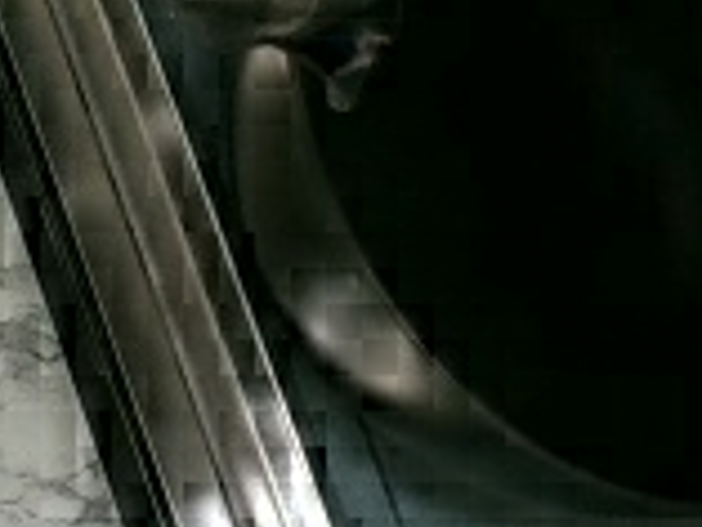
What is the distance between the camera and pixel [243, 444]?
Looks like 27.7 centimeters.
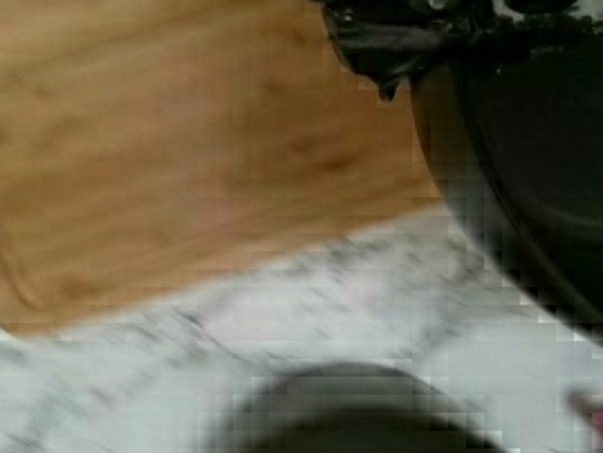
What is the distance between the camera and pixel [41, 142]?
Looks like 36.6 centimeters.
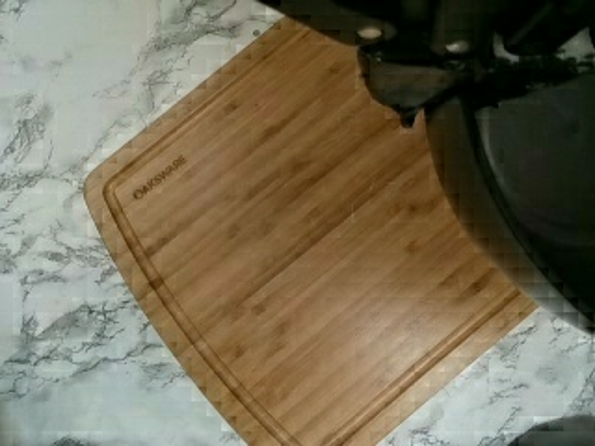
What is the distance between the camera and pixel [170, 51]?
Looks like 48.4 centimeters.
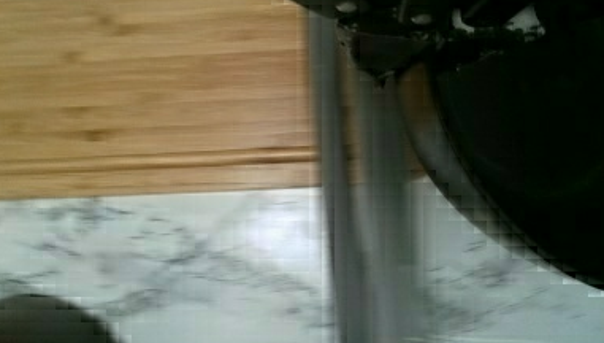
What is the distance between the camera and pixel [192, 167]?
Looks like 30.7 centimeters.
